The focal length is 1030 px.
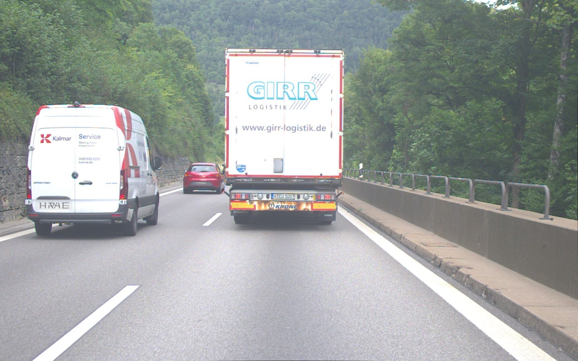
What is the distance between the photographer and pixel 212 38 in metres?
21.3

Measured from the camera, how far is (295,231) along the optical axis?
72.4 feet

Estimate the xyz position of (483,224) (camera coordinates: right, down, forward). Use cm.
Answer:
(303, 73, 1597)

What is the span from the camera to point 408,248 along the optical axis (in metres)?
18.2

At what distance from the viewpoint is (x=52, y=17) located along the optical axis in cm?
3004

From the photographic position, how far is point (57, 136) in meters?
18.6

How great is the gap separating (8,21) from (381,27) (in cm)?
1153

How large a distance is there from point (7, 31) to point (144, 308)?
1732 cm

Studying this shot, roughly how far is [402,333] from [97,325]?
277cm

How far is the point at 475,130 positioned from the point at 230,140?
2581 centimetres

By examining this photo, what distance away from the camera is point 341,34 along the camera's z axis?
21.5 metres

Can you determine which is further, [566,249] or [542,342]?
[566,249]

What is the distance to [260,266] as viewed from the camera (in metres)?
15.0

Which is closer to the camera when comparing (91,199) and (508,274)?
(508,274)

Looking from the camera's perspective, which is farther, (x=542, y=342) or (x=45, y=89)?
(x=45, y=89)

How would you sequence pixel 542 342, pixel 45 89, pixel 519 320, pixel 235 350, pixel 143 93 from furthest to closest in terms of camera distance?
pixel 143 93 → pixel 45 89 → pixel 519 320 → pixel 542 342 → pixel 235 350

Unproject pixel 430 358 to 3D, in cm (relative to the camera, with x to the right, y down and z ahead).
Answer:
(112, 141, 803)

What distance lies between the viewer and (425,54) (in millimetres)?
53328

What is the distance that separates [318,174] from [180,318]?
1184cm

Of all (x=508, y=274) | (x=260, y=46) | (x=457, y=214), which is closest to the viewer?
(x=508, y=274)

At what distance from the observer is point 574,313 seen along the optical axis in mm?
9566

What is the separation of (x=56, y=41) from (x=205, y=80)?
1225 cm

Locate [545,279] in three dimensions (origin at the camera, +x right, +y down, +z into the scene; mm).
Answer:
(2977, 1180, 11873)
